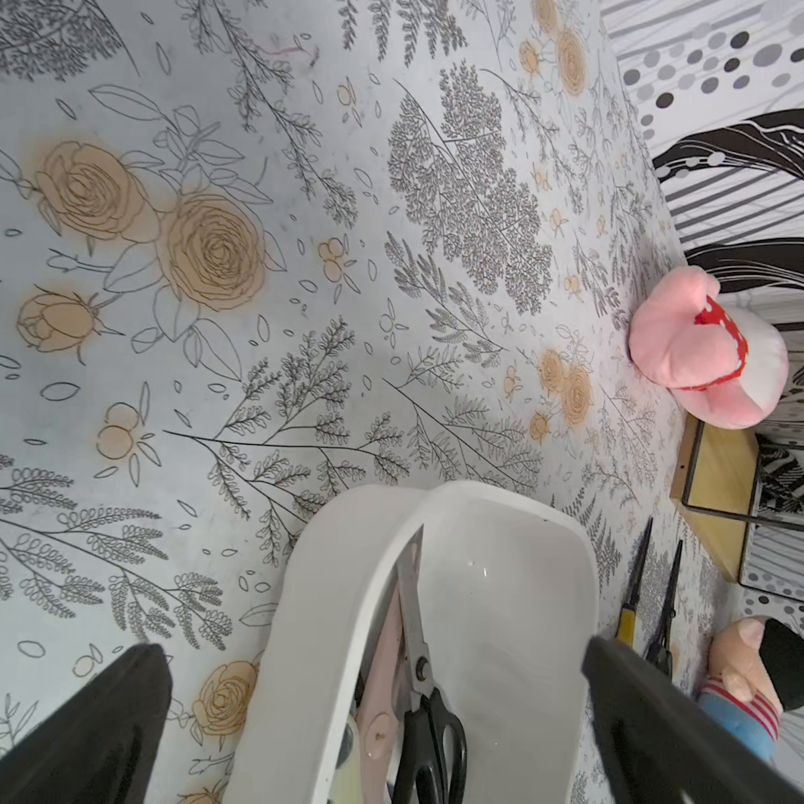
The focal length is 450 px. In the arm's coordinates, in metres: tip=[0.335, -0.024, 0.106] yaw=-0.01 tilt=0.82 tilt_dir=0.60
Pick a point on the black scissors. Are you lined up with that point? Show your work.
Black scissors: pixel (424, 772)
Spot straight below the gripper: (201, 545)
Gap right in the image ≈ 0.093 m
Gap up in the image ≈ -0.115 m
Image right, in the arm's axes = (cos(yaw), sin(yaw)) = (cos(-0.01), sin(-0.01)) = (1.000, -0.010)
Image up, in the arm's axes = (-sin(yaw), cos(yaw)) = (0.010, 1.000)
Move = gap right × image right + gap up × image up = 0.093 × (1.000, -0.010) + (-0.115) × (0.010, 1.000) = (0.092, -0.116) m
New position = tip + move = (0.335, -0.024) + (0.092, -0.116) = (0.427, -0.140) m
Length of the move = √(0.092² + (-0.116)²) = 0.148 m
Lined up (within 0.02 m)? 0.148 ≥ 0.02, so no
